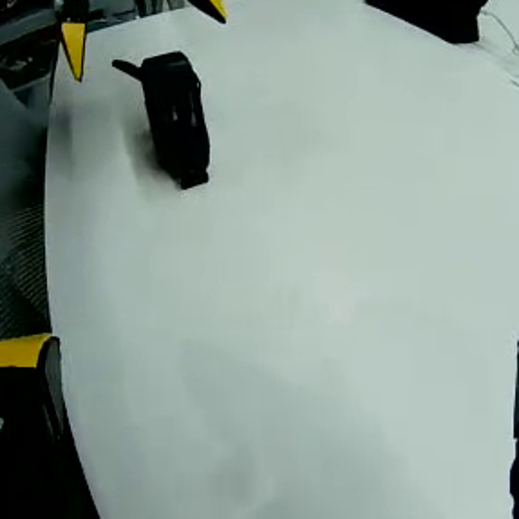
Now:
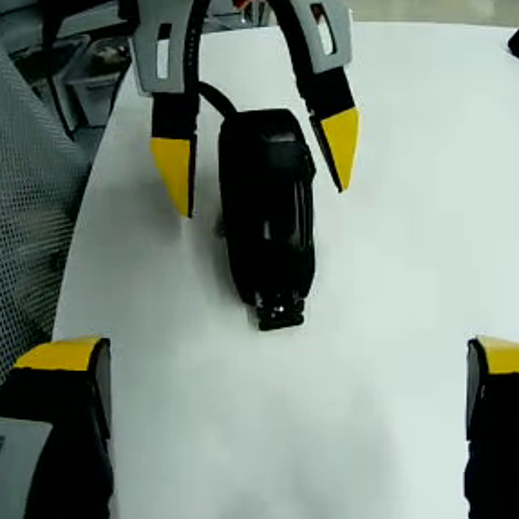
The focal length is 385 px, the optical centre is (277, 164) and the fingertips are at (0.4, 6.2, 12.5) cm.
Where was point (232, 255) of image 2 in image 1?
[156, 147]
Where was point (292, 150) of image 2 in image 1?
[184, 69]
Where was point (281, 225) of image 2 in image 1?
[183, 108]
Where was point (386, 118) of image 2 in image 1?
[261, 67]
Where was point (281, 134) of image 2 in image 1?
[175, 62]
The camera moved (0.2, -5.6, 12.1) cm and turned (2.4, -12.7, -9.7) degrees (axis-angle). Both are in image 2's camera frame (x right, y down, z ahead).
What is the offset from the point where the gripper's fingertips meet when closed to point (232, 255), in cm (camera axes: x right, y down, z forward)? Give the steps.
Match in image 1: (156, 147)
Lens distortion: small
With the camera's turn undone = (156, 147) rotated by (-2.4, 12.7, 9.7) degrees = (248, 151)
Shift in y = 151 − 255 = -104 px
Pixels from centre = 151 − 164 = -13 px
Depth = (focal length × move down − pixels from centre × move ahead) / shift = (385 × (-5.6) − (-13) × 12.1) / (-104) = (-2156 − (-157.3)) / (-104) = -1998.7 / (-104) = 19.2 cm
Right of the camera ≈ -2.3 cm
Down from the camera ≈ 4.7 cm
From the fingertips = (right, down, depth) − fingertips = (-2.3, 4.7, 19.2) − (0.4, 6.2, 12.5) = (-2.7, -1.5, 6.7) cm
Would the fingertips close on that exact spot? no
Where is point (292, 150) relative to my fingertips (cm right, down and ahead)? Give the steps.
Match in image 1: (184, 69)
Lens distortion: too large to triangulate
Depth by eye ≈ 17.7 cm
Right of the camera = (x − centre x) × depth / focal length = (292 − 277) × 17.7 / 385 = 0.7 cm
Down from the camera = (y − centre y) × depth / focal length = (150 − 164) × 17.7 / 385 = -0.6 cm
From the fingertips = (right, down, depth) − fingertips = (0.7, -0.6, 17.7) − (0.4, 6.2, 12.5) = (0.3, -6.8, 5.2) cm
Would the fingertips close on that exact spot? no
